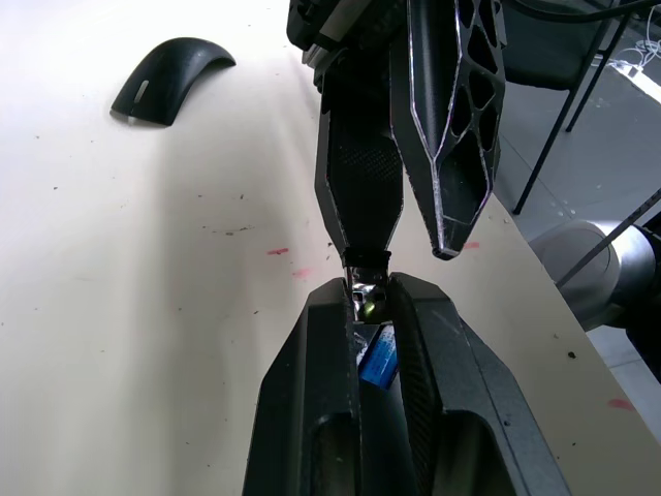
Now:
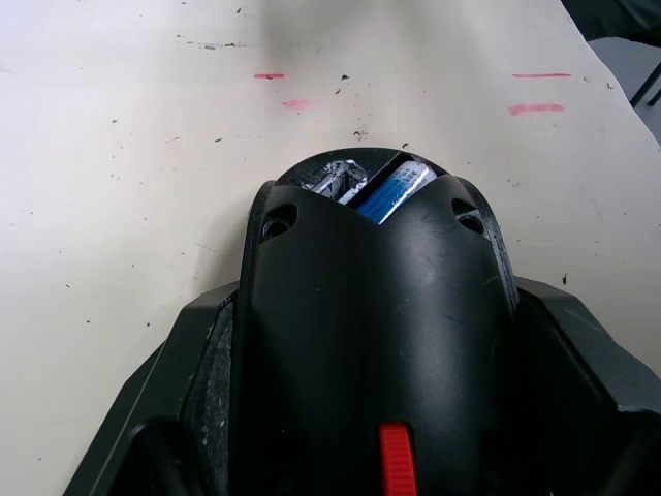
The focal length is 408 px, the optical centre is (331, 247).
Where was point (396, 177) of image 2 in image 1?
[383, 339]
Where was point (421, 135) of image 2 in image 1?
hidden
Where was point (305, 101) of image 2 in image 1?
[307, 269]
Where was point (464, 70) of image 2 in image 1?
[410, 224]
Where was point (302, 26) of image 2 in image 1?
[290, 203]
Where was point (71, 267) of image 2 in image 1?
[182, 427]
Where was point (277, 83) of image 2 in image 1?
[285, 256]
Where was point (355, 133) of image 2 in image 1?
hidden
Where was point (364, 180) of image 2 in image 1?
[364, 344]
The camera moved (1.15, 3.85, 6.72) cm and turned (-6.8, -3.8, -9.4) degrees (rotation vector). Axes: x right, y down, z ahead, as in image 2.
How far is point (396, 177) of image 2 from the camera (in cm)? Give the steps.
In image 1: (383, 339)
Lens distortion: small
Without the rotation = (383, 339) rotated by (6.8, 3.8, 9.4) degrees = (398, 299)
Parallax in y = 299 - 177 = 122 px
Pixels from centre = 299 - 247 = 52 px
Depth = (focal length × move down - pixels from centre × move ahead) / parallax = (408 × 3.85 - 52 × 6.72) / 122 = (1570.8 - 349.44) / 122 = 1221.36 / 122 = 10.0 cm
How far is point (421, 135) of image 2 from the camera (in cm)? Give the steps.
In image 1: hidden, so can't triangulate
Depth ≈ 13.9 cm
